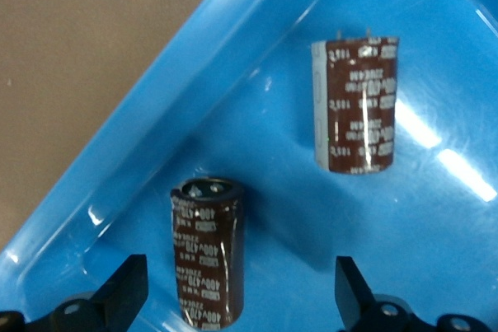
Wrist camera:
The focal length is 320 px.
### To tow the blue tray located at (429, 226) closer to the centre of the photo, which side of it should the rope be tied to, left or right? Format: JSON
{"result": "left"}

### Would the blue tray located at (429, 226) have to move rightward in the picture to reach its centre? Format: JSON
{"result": "no"}

